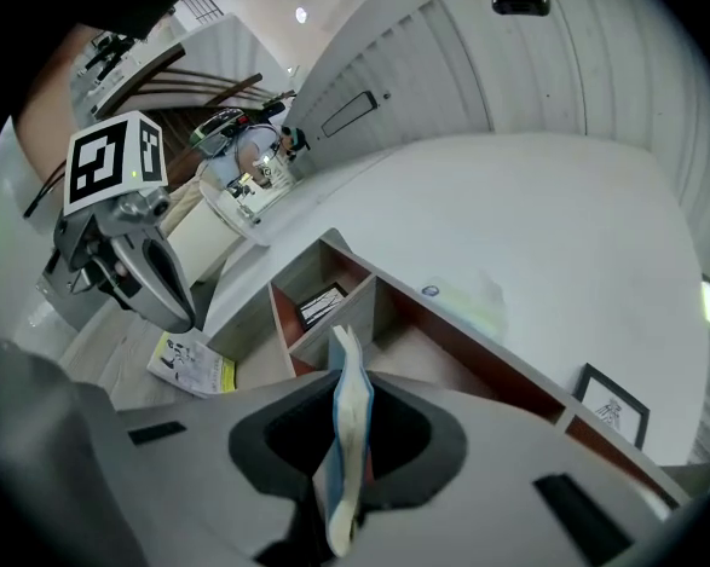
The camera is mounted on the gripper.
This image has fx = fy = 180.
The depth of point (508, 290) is 30cm.
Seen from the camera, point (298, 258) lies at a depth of 55cm.
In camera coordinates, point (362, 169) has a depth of 163cm.
